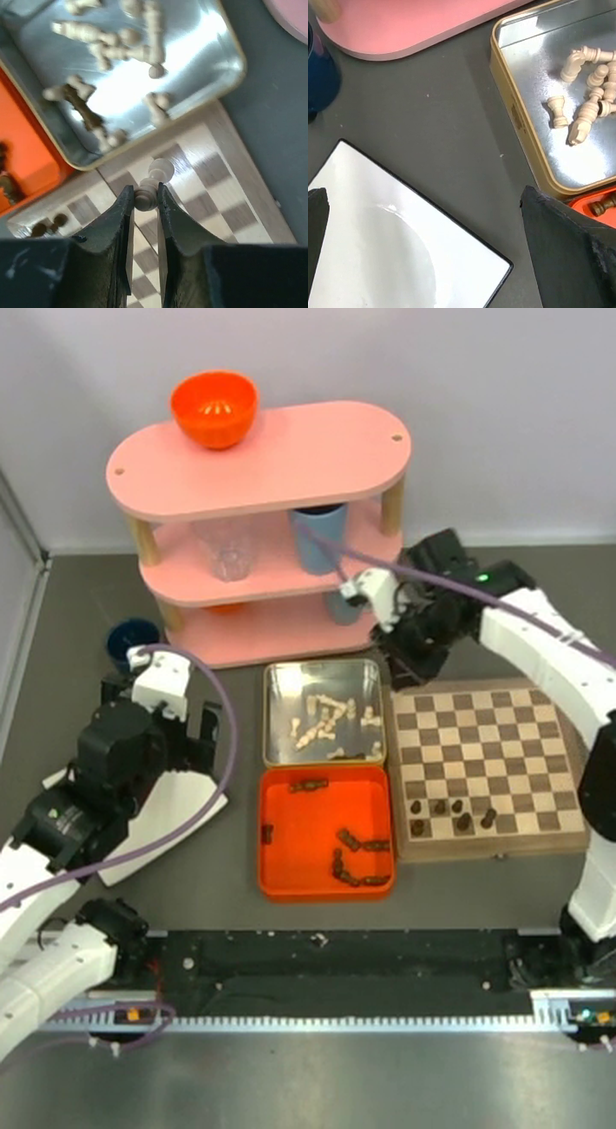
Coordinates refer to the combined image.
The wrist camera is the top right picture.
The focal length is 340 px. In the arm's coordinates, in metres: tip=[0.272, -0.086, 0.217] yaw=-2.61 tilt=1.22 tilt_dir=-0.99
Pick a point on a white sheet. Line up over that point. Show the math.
White sheet: pixel (391, 284)
Where the gripper would land: (453, 238)
Offset right in the image ≈ -0.060 m
Offset up in the image ≈ -0.041 m
Image right, in the arm's axes = (cos(yaw), sin(yaw)) = (cos(-2.61), sin(-2.61)) = (-0.862, -0.507)
Image up, in the arm's axes = (-sin(yaw), cos(yaw)) = (0.507, -0.862)
Move = offset right · image right + offset up · image up = -0.060 · (-0.862, -0.507) + (-0.041) · (0.507, -0.862) = (0.031, 0.066) m
Goal = tip + move = (0.272, -0.086) + (0.031, 0.066) = (0.303, -0.020) m
Length of the move = √(0.031² + 0.066²) = 0.073 m
Lined up to begin with (within 0.02 m)? 0.073 ≥ 0.02, so no
